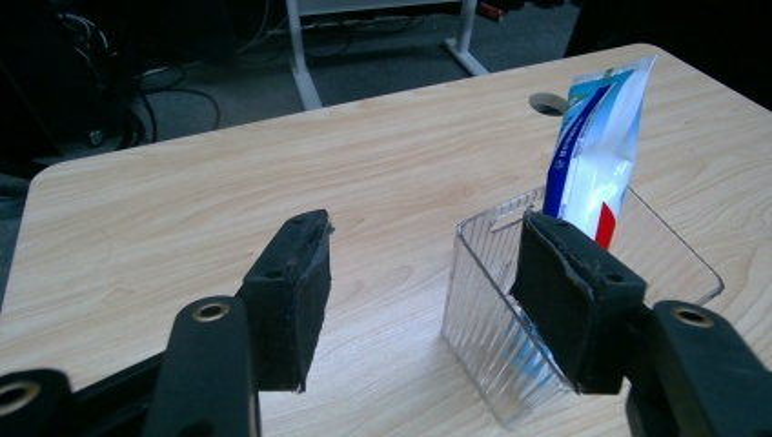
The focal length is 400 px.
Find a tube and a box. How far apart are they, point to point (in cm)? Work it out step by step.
Tube: pixel (598, 152), depth ≈ 20.2 cm
Box: pixel (492, 315), depth ≈ 19.5 cm
Difference in the image plane ≈ 10.0 cm
Depth difference = 20.2 - 19.5 = 0.7 cm
Straight-line distance = √(difference in the image plane² + depth difference²) = √(10.0² + 0.7²) = 10.0 cm
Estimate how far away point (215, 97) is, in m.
1.535
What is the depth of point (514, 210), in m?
0.221
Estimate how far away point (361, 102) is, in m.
0.464
